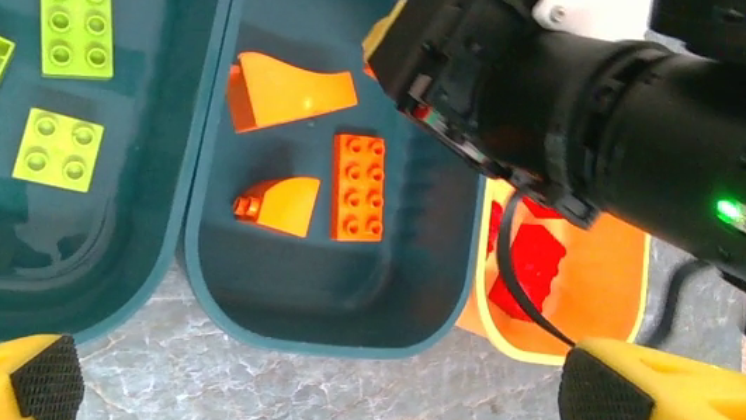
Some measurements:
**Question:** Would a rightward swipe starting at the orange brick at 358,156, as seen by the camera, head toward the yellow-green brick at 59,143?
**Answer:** no

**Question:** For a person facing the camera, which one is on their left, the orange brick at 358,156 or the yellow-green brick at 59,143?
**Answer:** the orange brick

